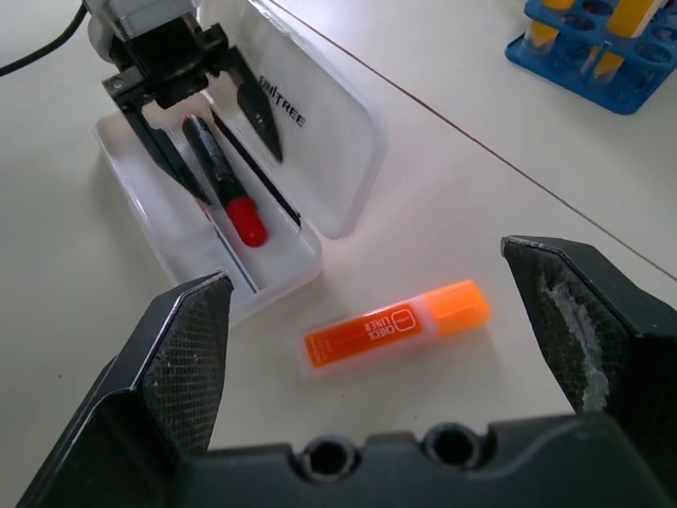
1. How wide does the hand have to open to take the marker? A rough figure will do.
17 mm
